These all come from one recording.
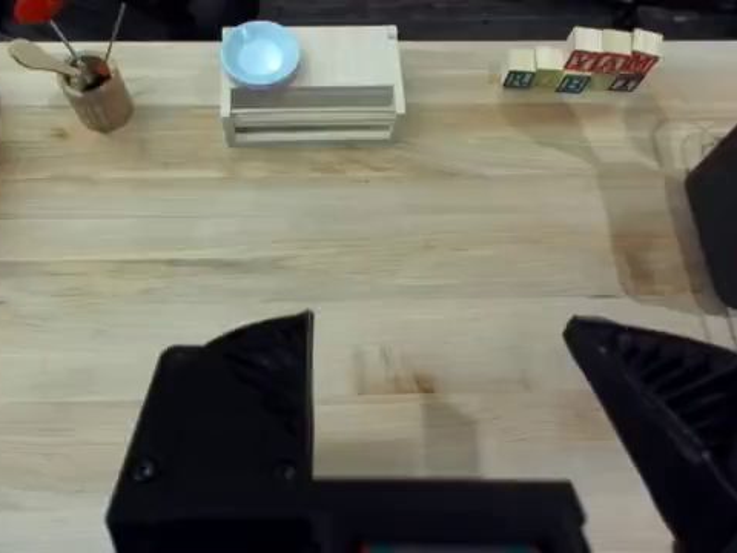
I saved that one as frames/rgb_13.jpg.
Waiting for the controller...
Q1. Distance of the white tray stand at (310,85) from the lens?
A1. 0.57 m

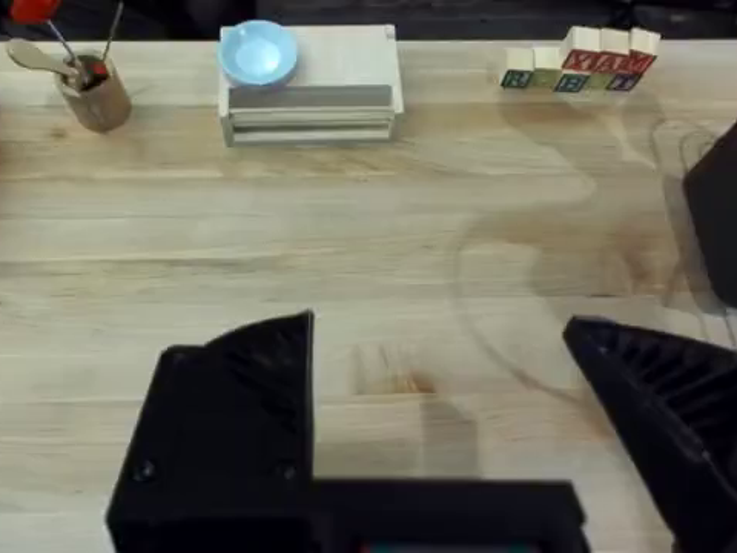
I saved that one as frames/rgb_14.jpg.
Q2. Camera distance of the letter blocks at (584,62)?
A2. 0.62 m

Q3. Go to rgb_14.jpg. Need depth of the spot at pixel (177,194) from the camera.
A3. 0.57 m

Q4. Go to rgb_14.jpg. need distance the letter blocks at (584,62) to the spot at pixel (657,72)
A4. 0.12 m

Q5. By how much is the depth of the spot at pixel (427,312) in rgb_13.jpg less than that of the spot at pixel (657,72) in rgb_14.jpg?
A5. 0.13 m

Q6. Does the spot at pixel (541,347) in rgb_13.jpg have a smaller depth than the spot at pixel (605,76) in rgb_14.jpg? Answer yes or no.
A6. yes

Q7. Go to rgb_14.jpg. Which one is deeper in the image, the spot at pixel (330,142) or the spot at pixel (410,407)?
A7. the spot at pixel (330,142)

